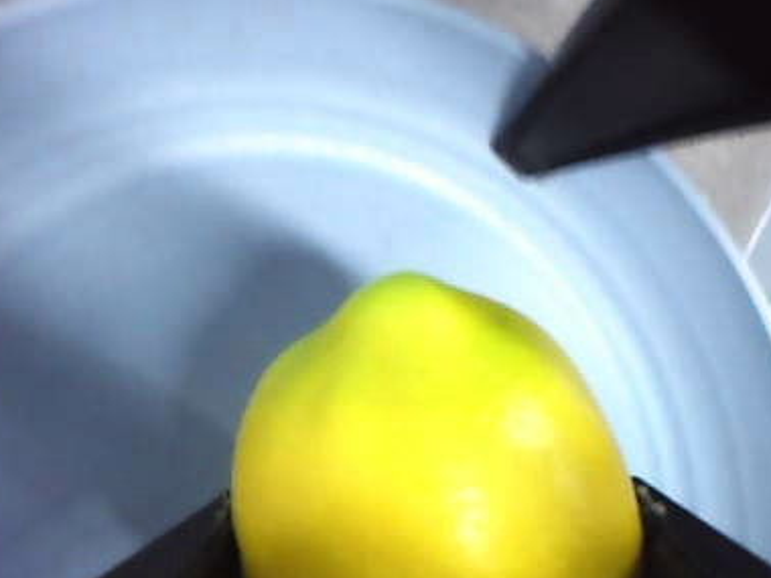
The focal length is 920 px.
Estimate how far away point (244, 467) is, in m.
0.116
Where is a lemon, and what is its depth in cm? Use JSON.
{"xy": [439, 516], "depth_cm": 10.1}
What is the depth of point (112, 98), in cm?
17.5
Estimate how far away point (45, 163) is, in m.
0.176
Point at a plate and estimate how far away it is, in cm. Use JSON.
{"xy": [65, 218], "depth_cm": 18.2}
